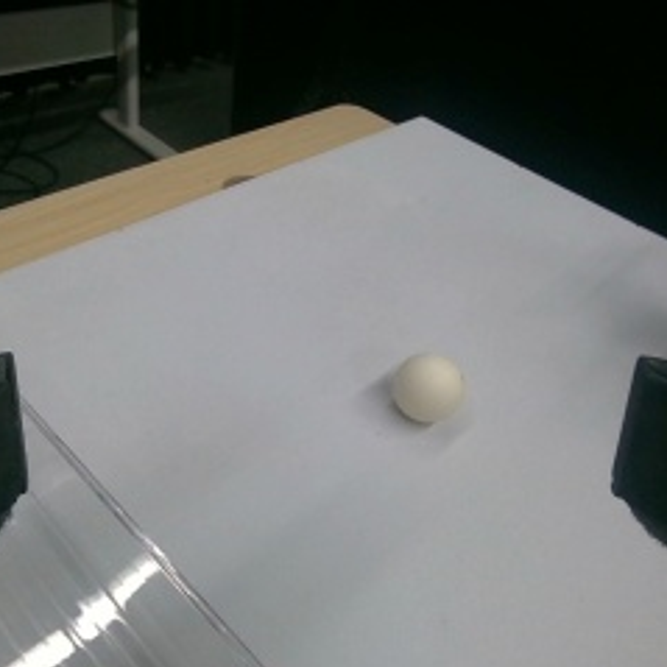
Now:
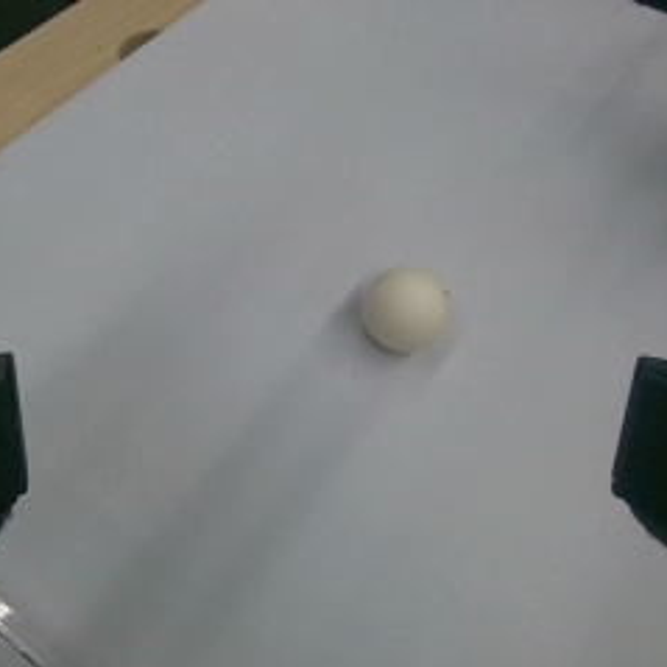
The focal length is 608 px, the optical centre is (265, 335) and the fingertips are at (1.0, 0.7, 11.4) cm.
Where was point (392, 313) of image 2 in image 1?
[417, 385]
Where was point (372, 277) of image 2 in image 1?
[402, 360]
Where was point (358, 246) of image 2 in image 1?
[393, 344]
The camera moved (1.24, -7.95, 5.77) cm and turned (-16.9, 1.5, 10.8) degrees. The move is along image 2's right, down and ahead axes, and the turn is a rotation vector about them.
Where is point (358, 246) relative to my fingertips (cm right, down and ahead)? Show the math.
Match in image 1: (393, 344)
Lens distortion: small
Without the rotation = (393, 344) rotated by (16.9, -1.5, -10.8) degrees = (364, 137)
Shift in y = 137 − 246 = -109 px
Pixels from centre = 137 − 335 = -198 px
Depth = (focal length × move down − pixels from centre × move ahead) / shift = (608 × (-7.95) − (-198) × 5.77) / (-109) = (-4833.6 − (-1142.46)) / (-109) = -3691.14 / (-109) = 33.9 cm
Right of the camera = (x − centre x) × depth / focal length = (358 − 265) × 33.9 / 608 = 5.2 cm
Down from the camera = (y − centre y) × depth / focal length = (246 − 335) × 33.9 / 608 = -5.0 cm
From the fingertips = (right, down, depth) − fingertips = (5.2, -5.0, 33.9) − (1.0, 0.7, 11.4) = (4.2, -5.7, 22.5) cm
Between the fingers? no
